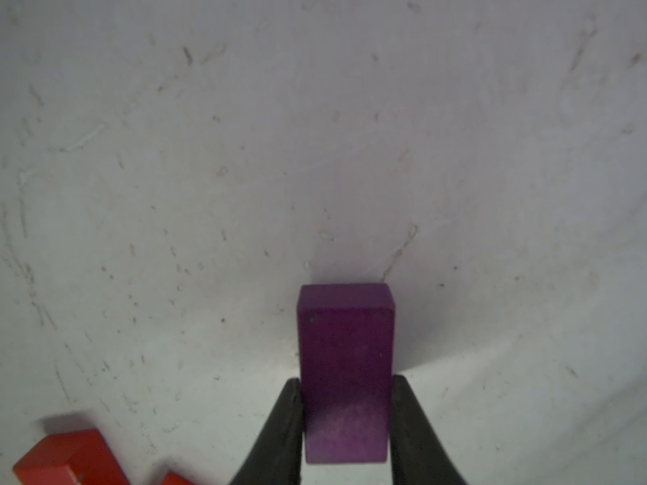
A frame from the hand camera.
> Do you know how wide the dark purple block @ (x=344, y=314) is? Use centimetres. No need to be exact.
~3 centimetres
